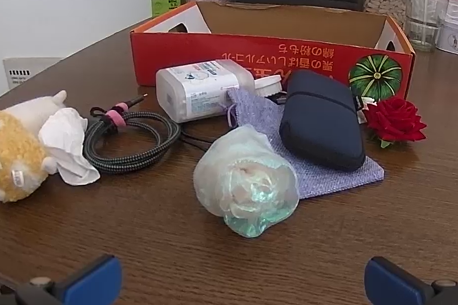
How broad is the plastic bag at pixel (244, 183)?
a: 25.1 in b: 2.5 in c: 11.7 in d: 5.5 in
b: 2.5 in
how far away is the plush toy at pixel (2, 149) from the plastic bag at pixel (244, 183)
a: 4.1 in b: 22.4 in c: 7.3 in d: 12.8 in
c: 7.3 in
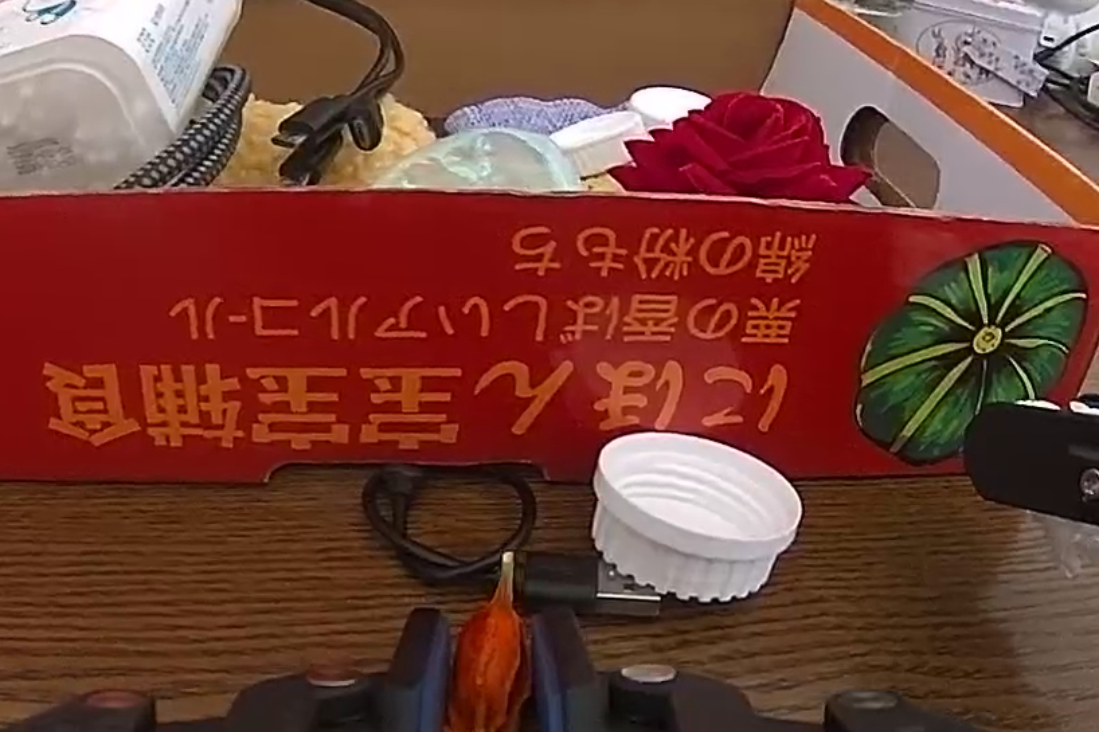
How broad is the white bottle cap at pixel (697, 519)?
a: 1.0 in b: 1.5 in c: 2.2 in d: 0.7 in
b: 1.5 in
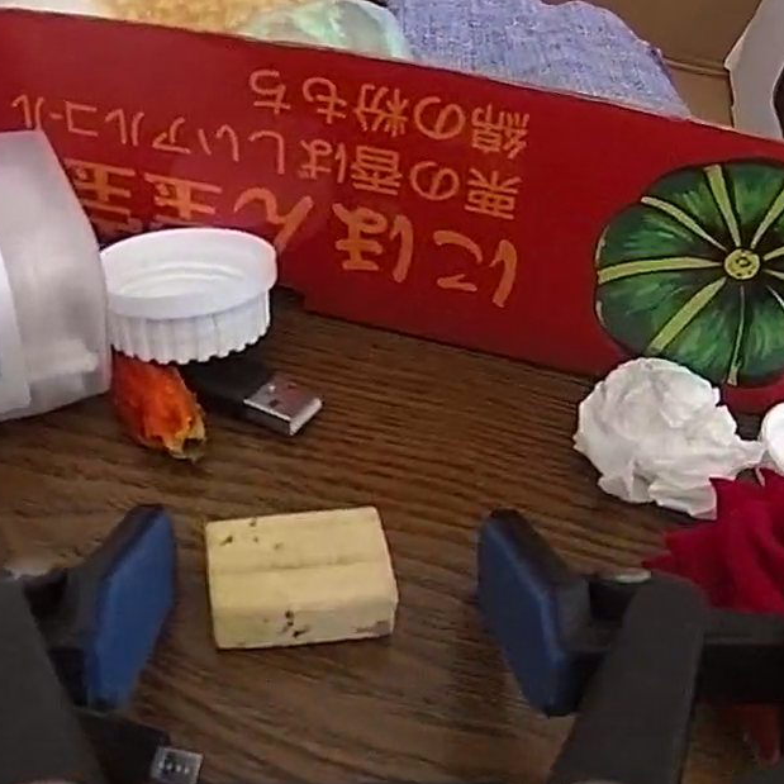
How broad is the soap at pixel (295, 578)?
a: 3.8 in b: 2.2 in c: 1.2 in d: 0.7 in
c: 1.2 in
